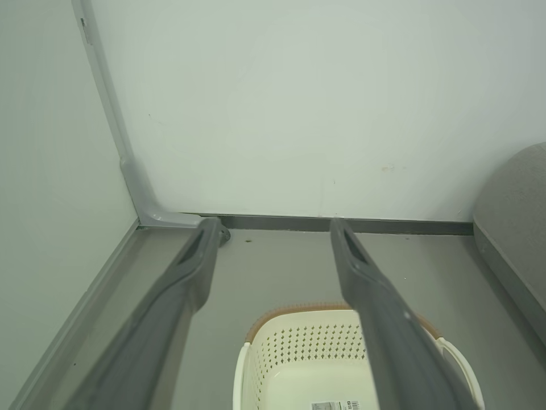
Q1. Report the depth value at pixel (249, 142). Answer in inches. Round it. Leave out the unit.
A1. 27

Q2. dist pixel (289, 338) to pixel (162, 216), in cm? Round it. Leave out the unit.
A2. 47

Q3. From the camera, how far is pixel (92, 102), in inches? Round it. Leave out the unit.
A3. 22

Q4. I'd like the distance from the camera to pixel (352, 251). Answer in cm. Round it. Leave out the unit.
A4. 11

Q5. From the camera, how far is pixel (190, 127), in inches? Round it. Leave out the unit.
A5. 26

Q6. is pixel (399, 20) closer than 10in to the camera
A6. No.

